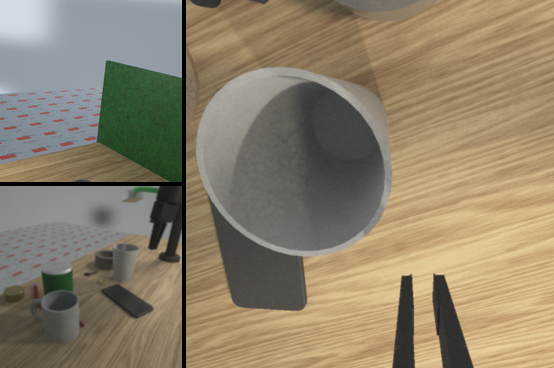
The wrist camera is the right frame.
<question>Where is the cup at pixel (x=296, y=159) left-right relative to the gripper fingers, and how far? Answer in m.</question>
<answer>0.077 m to the left or so.</answer>
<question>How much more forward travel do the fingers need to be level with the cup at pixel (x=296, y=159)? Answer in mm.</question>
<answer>81 mm forward.</answer>
